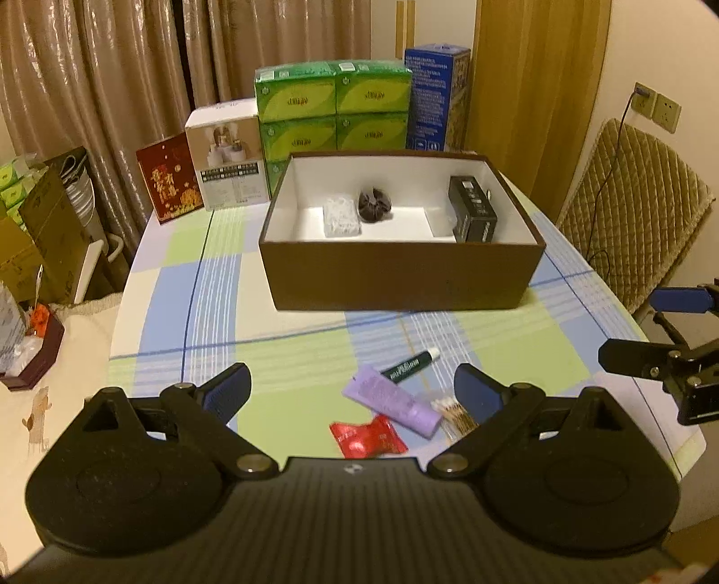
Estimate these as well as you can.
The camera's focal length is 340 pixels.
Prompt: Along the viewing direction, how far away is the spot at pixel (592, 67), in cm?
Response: around 65.0 centimeters

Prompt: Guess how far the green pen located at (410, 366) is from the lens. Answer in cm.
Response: around 37.8 centimeters

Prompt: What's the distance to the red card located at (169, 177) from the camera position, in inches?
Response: around 20.6 inches

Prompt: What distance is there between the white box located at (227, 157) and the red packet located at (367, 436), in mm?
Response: around 502 millimeters

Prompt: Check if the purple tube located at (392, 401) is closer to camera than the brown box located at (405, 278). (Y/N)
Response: Y

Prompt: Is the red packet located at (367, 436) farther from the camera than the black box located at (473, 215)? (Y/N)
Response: N

